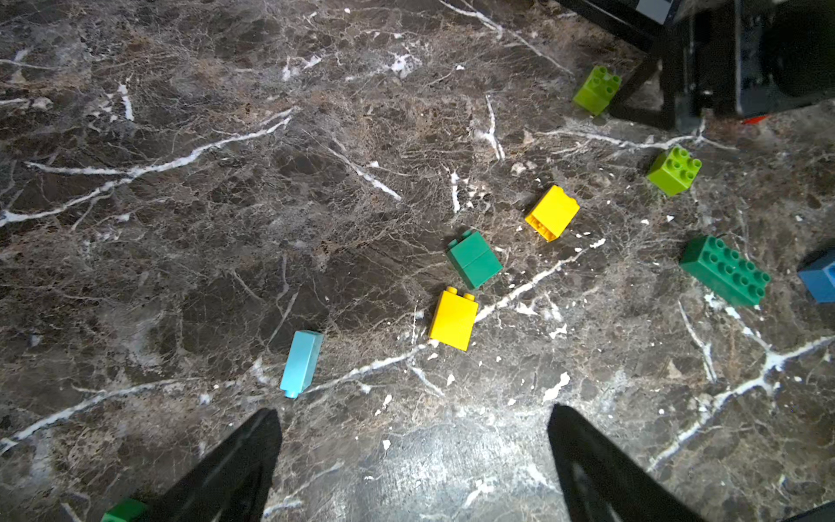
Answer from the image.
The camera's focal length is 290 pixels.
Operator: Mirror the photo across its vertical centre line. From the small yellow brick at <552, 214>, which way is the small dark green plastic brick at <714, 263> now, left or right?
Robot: left
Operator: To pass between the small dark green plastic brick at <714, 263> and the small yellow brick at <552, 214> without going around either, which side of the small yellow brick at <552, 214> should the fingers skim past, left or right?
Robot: right
